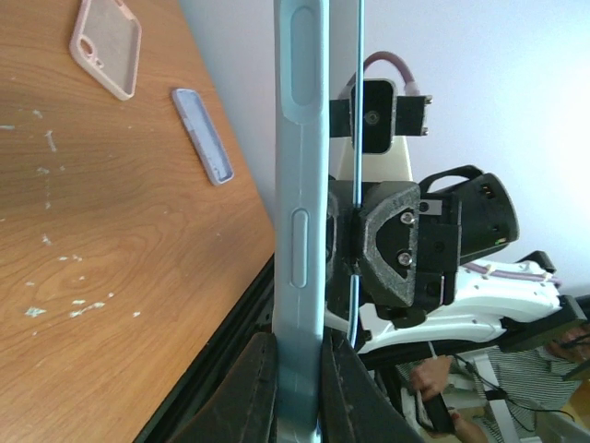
camera to the spot at pixel 447,150 distance pls
Answer in cm. Leave out the unit. -> 67.2
Is it the spot at pixel 532,137 or the spot at pixel 137,241 that's closer to the camera? -> spot at pixel 137,241
the depth at the spot at pixel 286,195, in cm? Leave out the unit. -> 7.7
